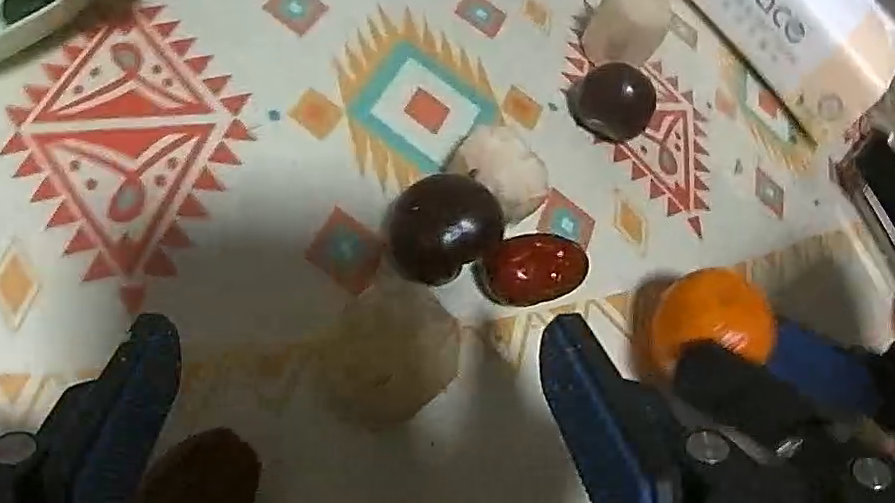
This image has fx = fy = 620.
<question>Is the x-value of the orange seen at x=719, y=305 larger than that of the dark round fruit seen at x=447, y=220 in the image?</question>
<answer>yes</answer>
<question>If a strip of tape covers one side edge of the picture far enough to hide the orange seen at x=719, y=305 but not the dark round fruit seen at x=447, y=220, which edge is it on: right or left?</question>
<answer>right</answer>
